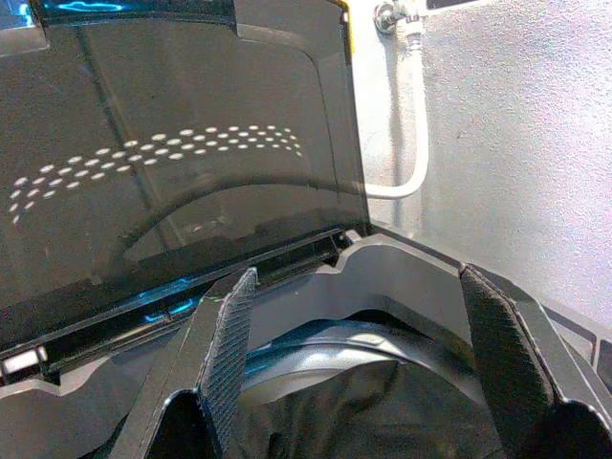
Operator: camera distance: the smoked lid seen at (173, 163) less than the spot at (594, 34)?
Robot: Yes
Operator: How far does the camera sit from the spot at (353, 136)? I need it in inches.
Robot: Estimated at 17.0 in.
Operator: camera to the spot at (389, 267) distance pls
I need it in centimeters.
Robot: It's 43.2 cm away.
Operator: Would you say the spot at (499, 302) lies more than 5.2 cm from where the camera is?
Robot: Yes
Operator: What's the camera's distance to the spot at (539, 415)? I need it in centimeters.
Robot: Its depth is about 6.9 cm.
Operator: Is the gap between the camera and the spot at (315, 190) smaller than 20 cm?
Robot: No
